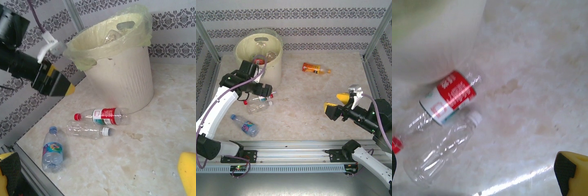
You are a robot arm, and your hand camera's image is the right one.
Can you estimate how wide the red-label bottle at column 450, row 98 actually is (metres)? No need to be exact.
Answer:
0.06 metres
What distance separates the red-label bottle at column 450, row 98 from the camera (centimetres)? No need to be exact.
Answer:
28 centimetres
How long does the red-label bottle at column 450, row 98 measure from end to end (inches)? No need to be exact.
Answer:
4 inches
